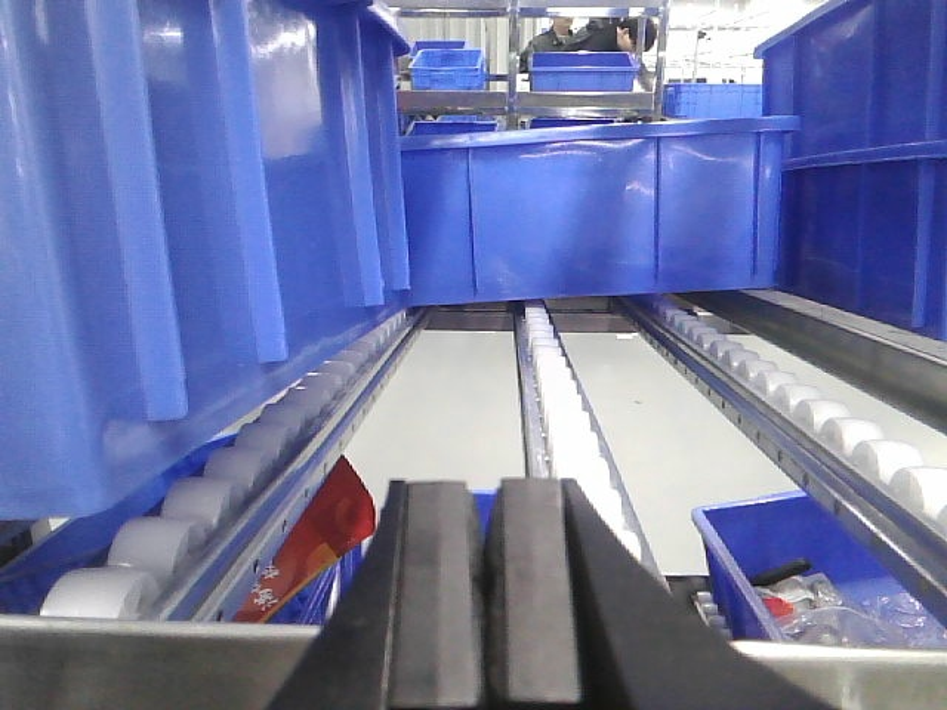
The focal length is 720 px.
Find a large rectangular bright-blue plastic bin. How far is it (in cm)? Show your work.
Position in the image: (623, 207)
Opposite edges: (598, 125), (606, 294)
Apparent size = sqrt((606 - 598)^2 + (294 - 125)^2) = 169 px
True size ≈ 16.7 cm
Distance = focal length * true size / apparent size = 720 * 16.7 / 169 = 71.1 cm
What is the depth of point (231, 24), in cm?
26.1
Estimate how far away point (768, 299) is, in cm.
71.9
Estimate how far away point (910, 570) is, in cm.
28.8
